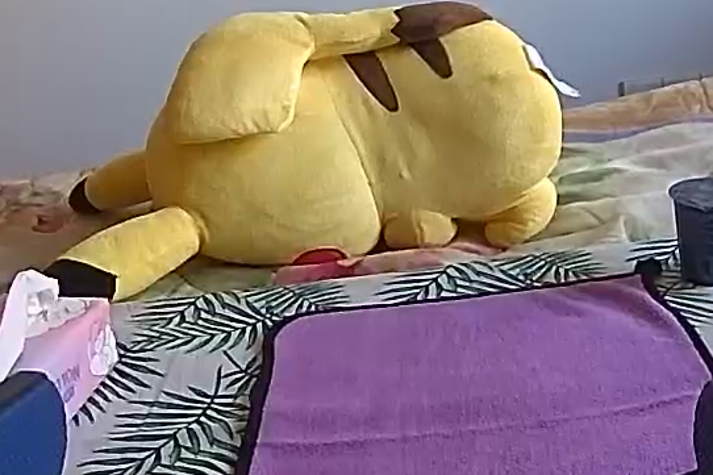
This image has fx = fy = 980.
Prompt: To touch the dark blue cup and then the yellow plush toy, should the gripper travel to the right or left?
Response: Left.

Prompt: Tap the dark blue cup on its left side, camera view. Does the dark blue cup end up closer or farther, relative to the yellow plush toy?
Response: Farther.

